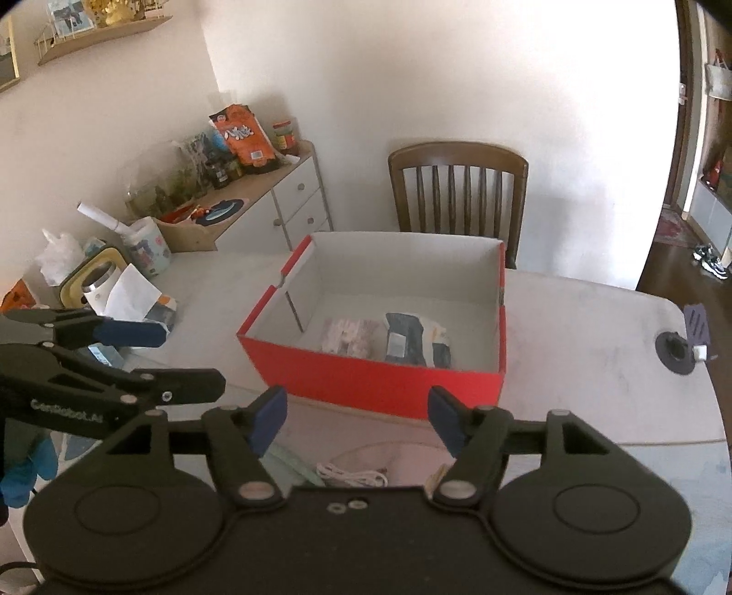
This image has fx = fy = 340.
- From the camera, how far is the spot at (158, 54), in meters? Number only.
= 0.706
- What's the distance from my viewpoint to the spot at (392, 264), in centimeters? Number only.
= 47.1
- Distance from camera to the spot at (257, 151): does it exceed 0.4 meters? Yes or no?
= yes
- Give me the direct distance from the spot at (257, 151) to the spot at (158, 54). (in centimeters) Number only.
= 51.8
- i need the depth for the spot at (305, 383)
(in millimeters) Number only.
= 374
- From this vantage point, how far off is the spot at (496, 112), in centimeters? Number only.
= 83.5
